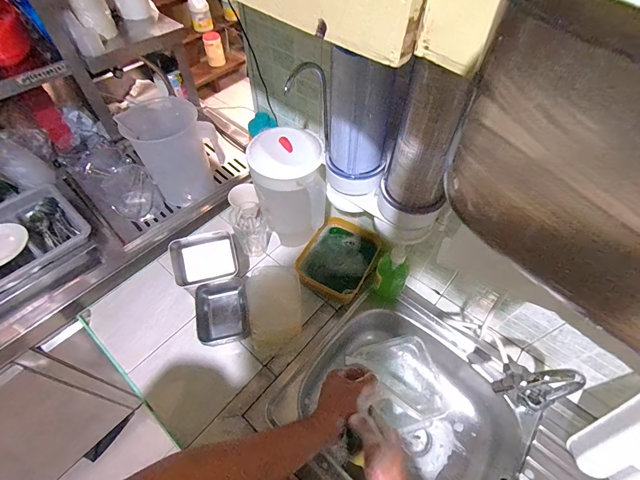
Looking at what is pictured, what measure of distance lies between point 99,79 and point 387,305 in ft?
4.16

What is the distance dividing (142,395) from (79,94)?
1052 mm

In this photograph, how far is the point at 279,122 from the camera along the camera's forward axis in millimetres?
786

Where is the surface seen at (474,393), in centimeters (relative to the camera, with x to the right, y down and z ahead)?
(36.5, 36.1, 76.5)

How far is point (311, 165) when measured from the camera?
657mm

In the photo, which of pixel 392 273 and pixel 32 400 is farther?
pixel 32 400

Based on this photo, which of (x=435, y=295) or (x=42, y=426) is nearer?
(x=435, y=295)

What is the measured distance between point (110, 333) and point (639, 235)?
0.89 meters

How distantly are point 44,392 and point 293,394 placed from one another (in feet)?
2.70

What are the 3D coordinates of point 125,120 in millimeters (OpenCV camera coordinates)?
(-602, -371, 1003)

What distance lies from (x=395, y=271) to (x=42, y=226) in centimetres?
100.3

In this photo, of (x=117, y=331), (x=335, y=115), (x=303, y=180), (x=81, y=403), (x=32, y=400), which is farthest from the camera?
(x=81, y=403)

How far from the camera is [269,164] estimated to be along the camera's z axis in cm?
65.9

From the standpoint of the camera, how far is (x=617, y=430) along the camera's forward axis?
1.756ft

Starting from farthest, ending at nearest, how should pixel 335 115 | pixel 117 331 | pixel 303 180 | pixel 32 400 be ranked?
pixel 32 400 → pixel 117 331 → pixel 303 180 → pixel 335 115

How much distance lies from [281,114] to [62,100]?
0.86 m

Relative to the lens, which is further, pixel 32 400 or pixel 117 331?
pixel 32 400

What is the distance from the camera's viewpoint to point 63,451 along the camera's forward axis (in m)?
1.12

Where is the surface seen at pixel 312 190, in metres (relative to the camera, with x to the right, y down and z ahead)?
(-0.015, -0.103, 0.674)

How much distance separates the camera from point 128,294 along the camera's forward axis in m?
0.80

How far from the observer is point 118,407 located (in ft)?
4.11

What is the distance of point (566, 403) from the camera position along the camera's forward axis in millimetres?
689

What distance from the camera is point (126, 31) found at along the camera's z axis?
1047 millimetres
